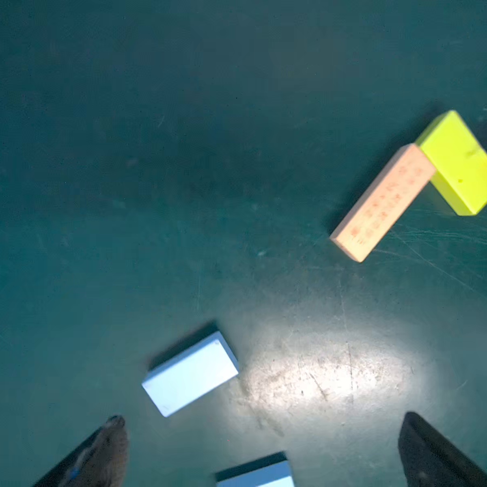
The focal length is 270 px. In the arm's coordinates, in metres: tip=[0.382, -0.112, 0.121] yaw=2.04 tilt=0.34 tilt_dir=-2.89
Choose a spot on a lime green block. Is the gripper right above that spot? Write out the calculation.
Lime green block: pixel (467, 179)
Going straight down, the gripper lands at: (254, 304)
Offset right in the image ~ 0.142 m
Offset up in the image ~ 0.081 m
Image right, in the arm's axes = (cos(yaw), sin(yaw)) = (cos(2.04), sin(2.04)) = (-0.452, 0.892)
Image up, in the arm's axes = (-sin(yaw), cos(yaw)) = (-0.892, -0.452)
Move = offset right * image right + offset up * image up = 0.142 * (-0.452, 0.892) + 0.081 * (-0.892, -0.452) = (-0.136, 0.090) m
New position = tip + move = (0.382, -0.112) + (-0.136, 0.090) = (0.246, -0.022) m
Distance to move = sqrt((-0.136)**2 + 0.090**2) = 0.163 m
Lined up (within 0.02 m)? 0.163 >= 0.02, so no
